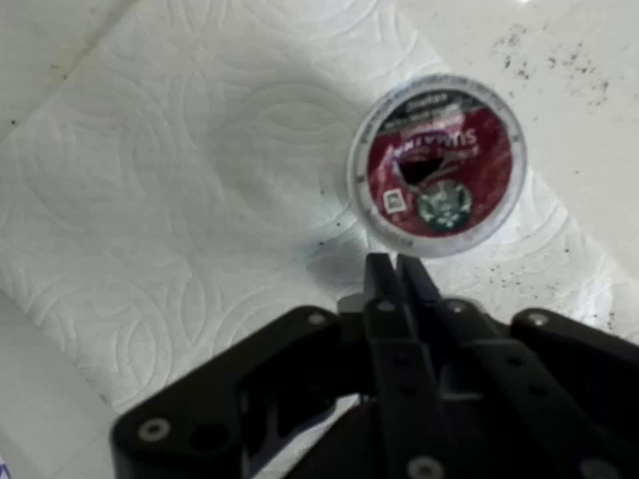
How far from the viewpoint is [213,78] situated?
17.8 cm

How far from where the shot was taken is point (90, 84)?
0.581 ft

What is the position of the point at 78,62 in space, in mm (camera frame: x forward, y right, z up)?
(176, -88, 65)

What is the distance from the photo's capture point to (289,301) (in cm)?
18.7

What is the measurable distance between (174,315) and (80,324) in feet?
0.122

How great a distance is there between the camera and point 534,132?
7.20 inches

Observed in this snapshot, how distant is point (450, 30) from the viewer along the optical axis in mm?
178

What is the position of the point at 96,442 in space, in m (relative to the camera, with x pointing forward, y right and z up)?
(0.193, -0.090, -0.082)

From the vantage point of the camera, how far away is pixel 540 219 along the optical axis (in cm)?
18.6

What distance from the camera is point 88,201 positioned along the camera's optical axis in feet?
0.598

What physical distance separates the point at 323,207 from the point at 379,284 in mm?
49

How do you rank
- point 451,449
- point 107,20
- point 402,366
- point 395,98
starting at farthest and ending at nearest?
point 107,20, point 395,98, point 402,366, point 451,449

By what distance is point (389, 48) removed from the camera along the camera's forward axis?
0.178 meters

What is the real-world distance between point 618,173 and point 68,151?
205 mm

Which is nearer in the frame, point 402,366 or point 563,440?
point 563,440

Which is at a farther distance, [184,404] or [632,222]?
[632,222]

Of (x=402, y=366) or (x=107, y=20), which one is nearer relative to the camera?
(x=402, y=366)

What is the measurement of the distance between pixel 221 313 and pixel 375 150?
0.296 ft

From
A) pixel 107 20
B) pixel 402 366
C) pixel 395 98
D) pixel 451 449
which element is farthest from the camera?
pixel 107 20

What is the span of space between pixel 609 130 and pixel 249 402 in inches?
6.52

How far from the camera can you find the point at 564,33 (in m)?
0.179

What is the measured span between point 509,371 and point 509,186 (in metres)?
0.059

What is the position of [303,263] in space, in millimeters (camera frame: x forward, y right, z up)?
(185, -6, -9)
